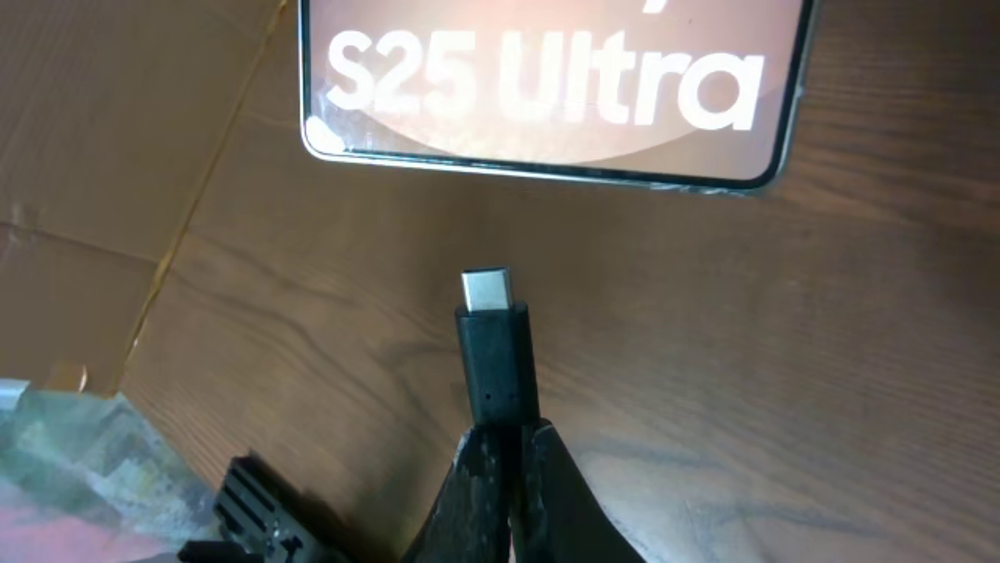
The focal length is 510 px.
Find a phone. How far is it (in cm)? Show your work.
Location: (636, 93)
Edges: (302, 95), (800, 95)
Apparent size = 800 - 302 = 498 px
Physical size: about 7.8 cm
Distance from the camera = focal length * physical size / apparent size = 510 * 7.8 / 498 = 8.0 cm
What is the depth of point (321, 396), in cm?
53.1
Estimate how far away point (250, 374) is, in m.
0.604
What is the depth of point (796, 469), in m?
0.303
